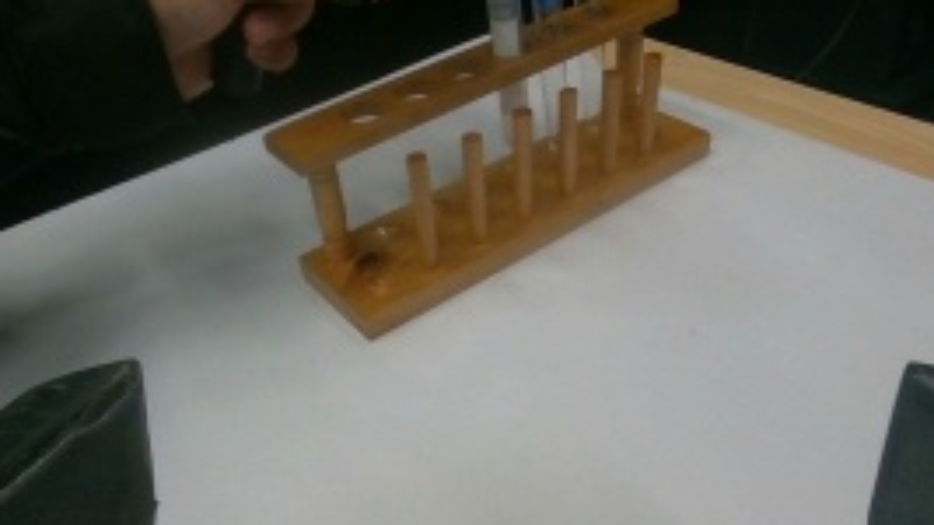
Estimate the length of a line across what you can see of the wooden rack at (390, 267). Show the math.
Real span ≈ 19.3 cm
Edge pixels: (322, 234), (656, 90)
Span in pixels = √((656 - 322)² + (234 - 90)²) = 364 px
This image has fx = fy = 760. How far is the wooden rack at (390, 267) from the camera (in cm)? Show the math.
Depth = focal length × real span / span in pixels = 760 × 19.3 / 364 = 40.3 cm
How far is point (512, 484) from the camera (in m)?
0.291
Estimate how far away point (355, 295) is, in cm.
36.4
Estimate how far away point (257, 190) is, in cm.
48.0
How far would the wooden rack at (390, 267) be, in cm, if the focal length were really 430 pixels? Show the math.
Depth = focal length × real span / span in pixels = 430 × 19.3 / 364 = 22.8 cm
